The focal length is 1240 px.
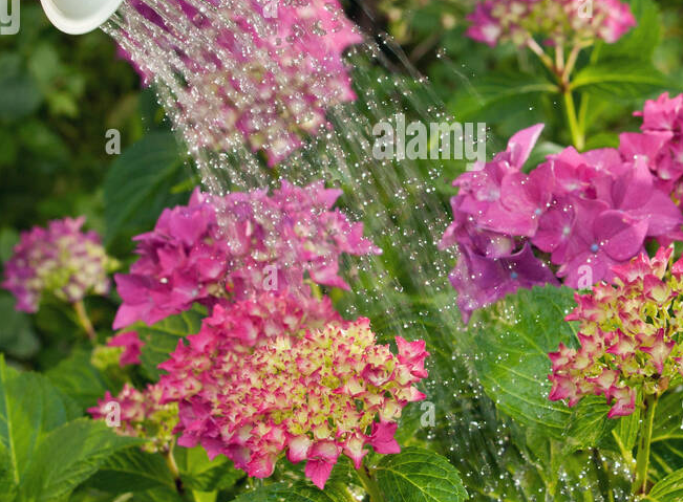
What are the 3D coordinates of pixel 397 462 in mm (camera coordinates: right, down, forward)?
(36, 137, 811)

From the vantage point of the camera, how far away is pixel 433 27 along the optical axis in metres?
2.22

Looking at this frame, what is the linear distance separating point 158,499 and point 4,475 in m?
0.12

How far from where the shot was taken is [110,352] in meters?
1.21

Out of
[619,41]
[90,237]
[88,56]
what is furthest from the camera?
[88,56]

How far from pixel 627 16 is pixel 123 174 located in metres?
0.57

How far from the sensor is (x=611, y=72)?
46.6 inches

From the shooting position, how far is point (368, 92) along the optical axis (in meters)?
1.22

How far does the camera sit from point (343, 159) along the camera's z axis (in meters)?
1.07

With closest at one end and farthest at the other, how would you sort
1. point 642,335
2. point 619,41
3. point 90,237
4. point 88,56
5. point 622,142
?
point 642,335, point 622,142, point 619,41, point 90,237, point 88,56

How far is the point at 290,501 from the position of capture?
0.81 m

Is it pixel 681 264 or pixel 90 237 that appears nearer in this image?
pixel 681 264

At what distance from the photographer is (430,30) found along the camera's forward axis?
2260 mm

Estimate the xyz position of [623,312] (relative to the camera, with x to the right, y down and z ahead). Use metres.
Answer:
(0.17, 0.04, 0.73)

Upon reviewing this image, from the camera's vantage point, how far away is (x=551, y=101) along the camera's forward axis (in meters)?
1.23

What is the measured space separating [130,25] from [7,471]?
1.22 ft

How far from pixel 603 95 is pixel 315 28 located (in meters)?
0.29

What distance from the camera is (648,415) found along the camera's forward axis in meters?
0.77

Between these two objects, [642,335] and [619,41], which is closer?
[642,335]

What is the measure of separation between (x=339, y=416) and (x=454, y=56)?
1491 mm

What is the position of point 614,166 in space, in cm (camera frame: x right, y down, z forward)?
(20, -6, 91)

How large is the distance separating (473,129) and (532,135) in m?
0.27

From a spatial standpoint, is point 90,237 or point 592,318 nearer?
point 592,318
